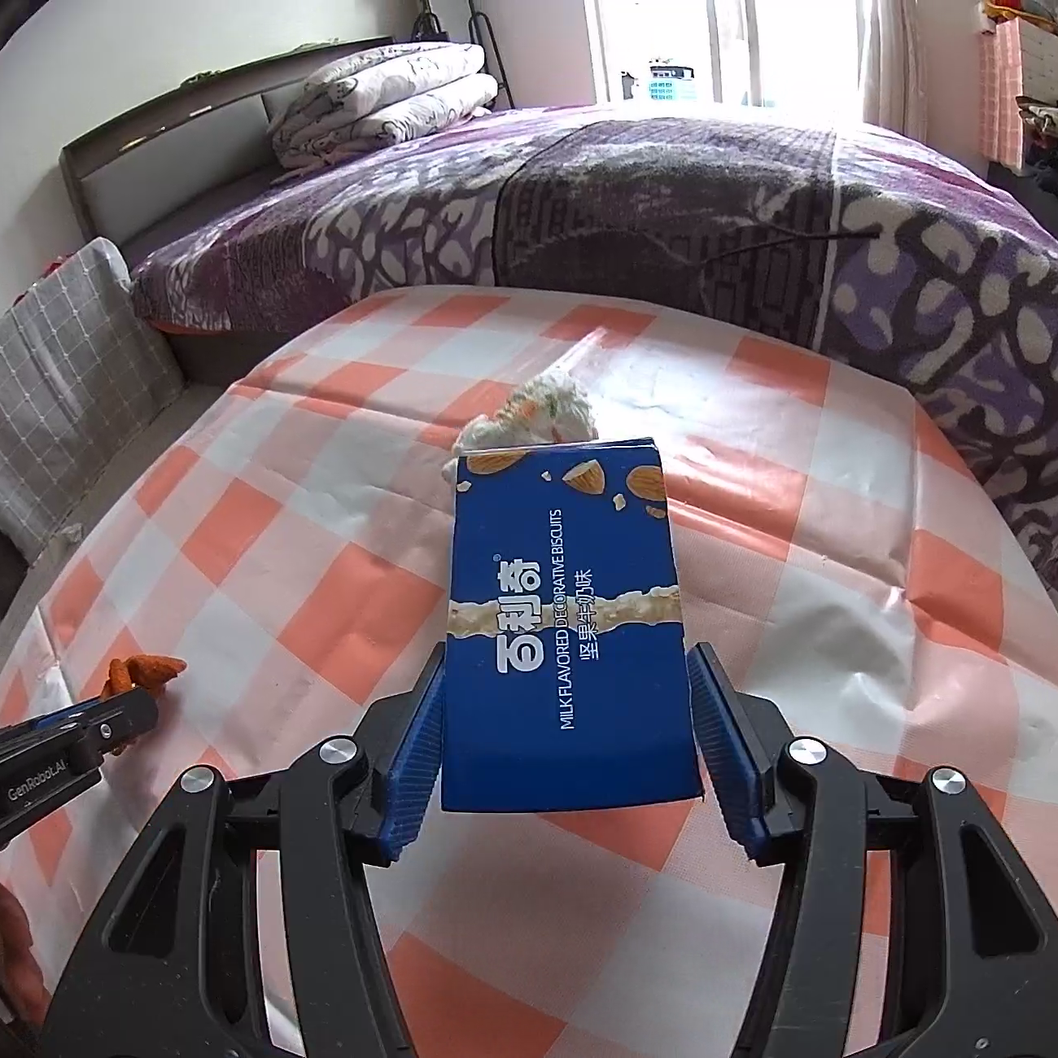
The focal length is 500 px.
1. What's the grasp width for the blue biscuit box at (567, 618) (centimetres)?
Approximately 5.1cm
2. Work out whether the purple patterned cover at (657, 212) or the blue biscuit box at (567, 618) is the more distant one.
The purple patterned cover
